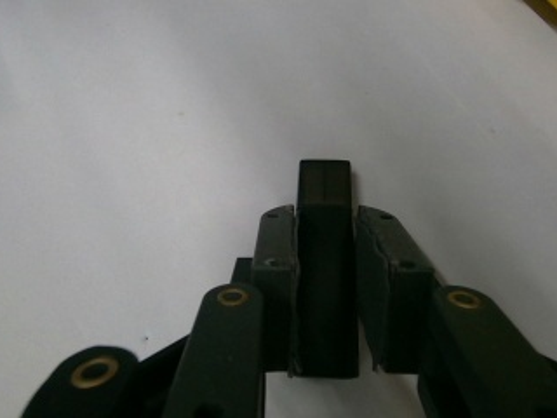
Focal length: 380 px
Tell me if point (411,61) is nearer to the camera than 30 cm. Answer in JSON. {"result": true}
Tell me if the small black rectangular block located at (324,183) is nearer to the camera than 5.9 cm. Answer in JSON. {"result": false}
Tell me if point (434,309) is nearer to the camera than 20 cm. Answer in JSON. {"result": true}
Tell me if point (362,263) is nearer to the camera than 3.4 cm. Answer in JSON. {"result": false}
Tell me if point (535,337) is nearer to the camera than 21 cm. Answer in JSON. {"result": true}
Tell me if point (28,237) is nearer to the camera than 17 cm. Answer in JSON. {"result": true}
